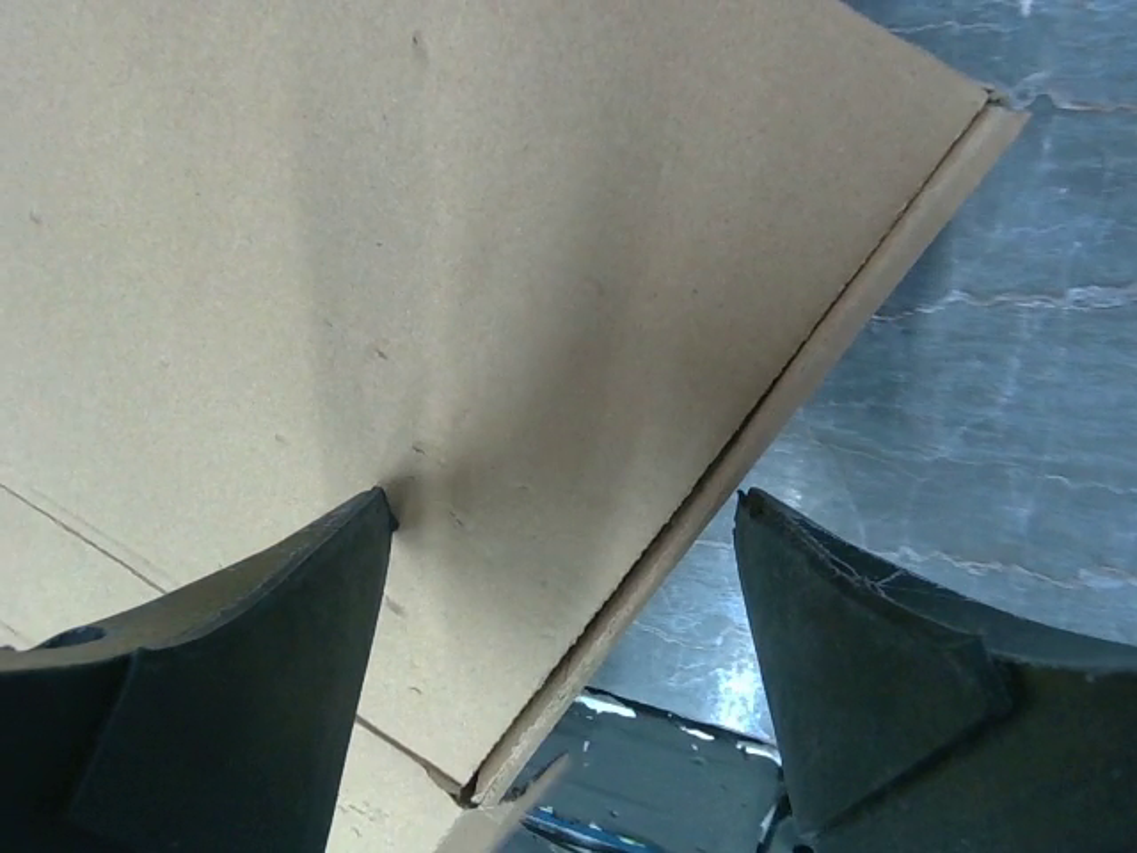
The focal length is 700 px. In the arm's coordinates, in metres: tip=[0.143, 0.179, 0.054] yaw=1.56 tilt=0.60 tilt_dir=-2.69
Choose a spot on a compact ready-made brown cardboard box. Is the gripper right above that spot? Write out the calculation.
Compact ready-made brown cardboard box: pixel (516, 265)
Where the gripper would land: (567, 496)
Gap right in the image ≈ -0.012 m
Gap up in the image ≈ 0.050 m
Image right, in the arm's axes = (cos(yaw), sin(yaw)) = (cos(1.56), sin(1.56)) = (0.011, 1.000)
Image up, in the arm's axes = (-sin(yaw), cos(yaw)) = (-1.000, 0.011)
Move = gap right × image right + gap up × image up = -0.012 × (0.011, 1.000) + 0.050 × (-1.000, 0.011) = (-0.050, -0.011) m
New position = tip + move = (0.143, 0.179) + (-0.050, -0.011) = (0.093, 0.168) m
Length of the move = √((-0.050)² + (-0.011)²) = 0.051 m
Lined up (within 0.02 m)? 0.051 ≥ 0.02, so no
